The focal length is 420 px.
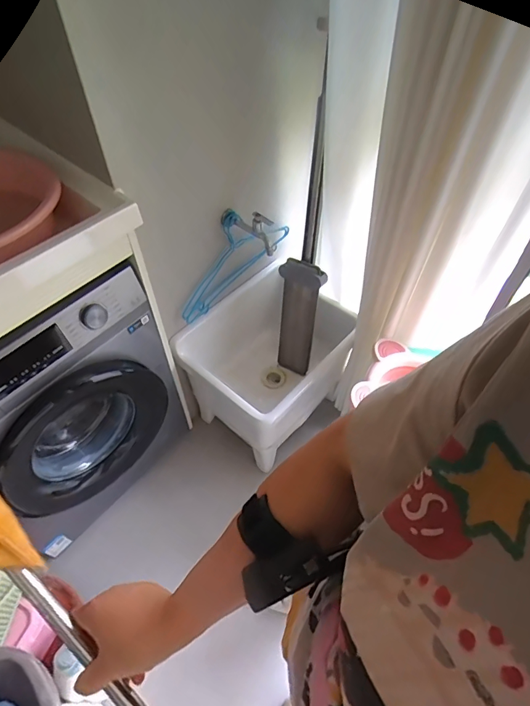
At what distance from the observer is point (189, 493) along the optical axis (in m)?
1.44

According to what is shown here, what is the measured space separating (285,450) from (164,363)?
1.724 feet

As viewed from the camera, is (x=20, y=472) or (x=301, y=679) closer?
(x=301, y=679)

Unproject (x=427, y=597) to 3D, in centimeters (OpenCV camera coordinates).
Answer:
(7.8, 11.8, 20.4)

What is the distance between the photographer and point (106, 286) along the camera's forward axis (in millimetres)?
939

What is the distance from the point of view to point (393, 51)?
83.3 cm

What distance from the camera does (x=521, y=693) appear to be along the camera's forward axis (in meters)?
0.16

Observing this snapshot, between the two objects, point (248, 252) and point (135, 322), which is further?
point (248, 252)

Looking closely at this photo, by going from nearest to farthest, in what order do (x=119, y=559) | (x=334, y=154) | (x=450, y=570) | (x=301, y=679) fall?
(x=450, y=570)
(x=301, y=679)
(x=334, y=154)
(x=119, y=559)

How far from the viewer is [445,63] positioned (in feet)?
2.48

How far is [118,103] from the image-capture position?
1083 millimetres

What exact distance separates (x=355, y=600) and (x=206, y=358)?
1082mm

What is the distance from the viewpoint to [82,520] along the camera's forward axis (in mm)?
1320

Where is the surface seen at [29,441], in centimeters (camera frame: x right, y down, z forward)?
(-62.7, 23.6, 113.1)

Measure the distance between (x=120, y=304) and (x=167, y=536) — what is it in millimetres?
832

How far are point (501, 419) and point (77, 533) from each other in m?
1.41

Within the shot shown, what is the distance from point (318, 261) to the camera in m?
1.38

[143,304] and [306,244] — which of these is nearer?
[143,304]

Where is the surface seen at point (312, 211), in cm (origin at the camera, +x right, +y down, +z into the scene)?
(13.8, -40.9, 122.6)

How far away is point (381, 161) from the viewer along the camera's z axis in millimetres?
971

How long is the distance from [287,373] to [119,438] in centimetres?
61.1

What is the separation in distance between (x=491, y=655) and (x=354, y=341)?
120.7cm

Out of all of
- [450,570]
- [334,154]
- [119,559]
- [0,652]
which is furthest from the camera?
[119,559]
